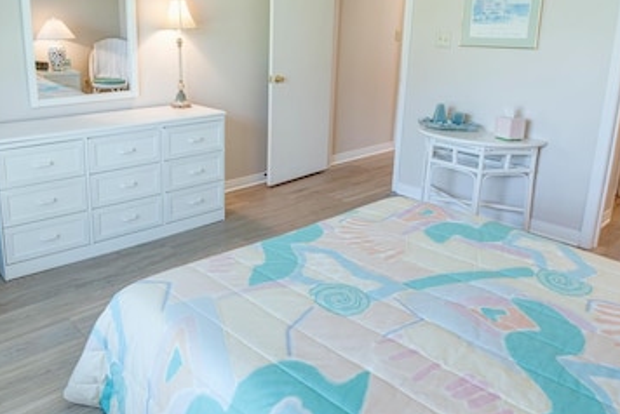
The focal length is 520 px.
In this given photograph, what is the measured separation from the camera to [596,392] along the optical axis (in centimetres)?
135

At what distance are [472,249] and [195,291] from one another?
3.39 ft

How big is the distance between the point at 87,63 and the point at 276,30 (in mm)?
1547

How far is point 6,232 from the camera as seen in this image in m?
2.66

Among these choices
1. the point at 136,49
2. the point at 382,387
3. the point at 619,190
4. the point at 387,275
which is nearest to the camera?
the point at 382,387

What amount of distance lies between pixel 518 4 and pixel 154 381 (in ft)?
10.7

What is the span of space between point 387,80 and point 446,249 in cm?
387

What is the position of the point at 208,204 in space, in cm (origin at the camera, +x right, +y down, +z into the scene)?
(-72, -3, 362)

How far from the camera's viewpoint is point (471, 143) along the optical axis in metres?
3.44

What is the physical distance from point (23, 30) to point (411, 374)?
2796mm

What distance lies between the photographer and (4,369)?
2118 millimetres

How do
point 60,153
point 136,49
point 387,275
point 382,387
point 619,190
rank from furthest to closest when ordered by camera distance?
point 619,190, point 136,49, point 60,153, point 387,275, point 382,387

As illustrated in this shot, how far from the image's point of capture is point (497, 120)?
362 centimetres

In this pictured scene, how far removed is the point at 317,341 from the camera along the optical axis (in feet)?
4.75

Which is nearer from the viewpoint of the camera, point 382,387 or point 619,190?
point 382,387

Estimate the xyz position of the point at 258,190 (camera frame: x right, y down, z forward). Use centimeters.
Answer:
(-45, -15, 441)

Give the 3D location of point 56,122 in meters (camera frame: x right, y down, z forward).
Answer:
(-1.52, -0.50, 2.93)

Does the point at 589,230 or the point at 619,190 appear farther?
the point at 619,190

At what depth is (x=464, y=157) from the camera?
3.60 metres

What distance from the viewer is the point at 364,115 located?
546 cm

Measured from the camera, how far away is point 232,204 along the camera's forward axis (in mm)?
4064

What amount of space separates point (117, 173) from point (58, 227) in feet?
1.50

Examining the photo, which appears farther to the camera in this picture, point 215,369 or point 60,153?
point 60,153
